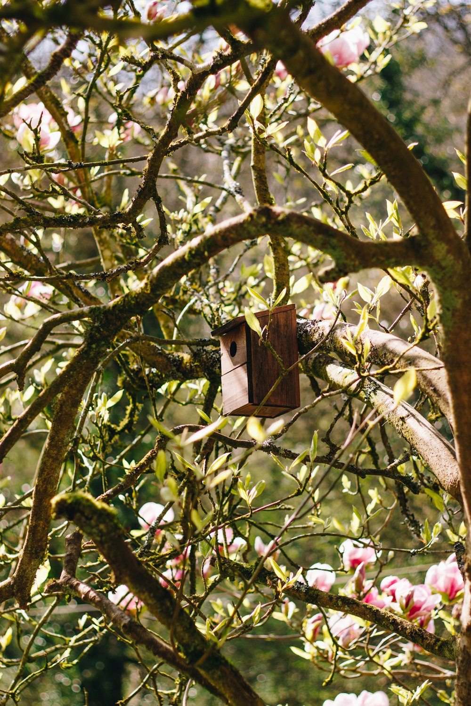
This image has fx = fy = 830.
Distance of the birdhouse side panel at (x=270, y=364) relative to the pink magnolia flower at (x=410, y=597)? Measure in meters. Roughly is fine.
0.6 meters.
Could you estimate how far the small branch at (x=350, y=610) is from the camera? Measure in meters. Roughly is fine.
1.7 meters.
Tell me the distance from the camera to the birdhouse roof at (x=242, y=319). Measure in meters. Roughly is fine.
1.8 meters.
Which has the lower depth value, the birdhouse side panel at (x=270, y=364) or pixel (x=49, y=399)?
Pixel (x=49, y=399).
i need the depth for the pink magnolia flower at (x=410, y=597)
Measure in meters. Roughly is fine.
1.9 meters.
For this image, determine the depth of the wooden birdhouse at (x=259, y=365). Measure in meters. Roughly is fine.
1.8 meters.
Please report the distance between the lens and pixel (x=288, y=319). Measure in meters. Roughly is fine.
1.8 meters.
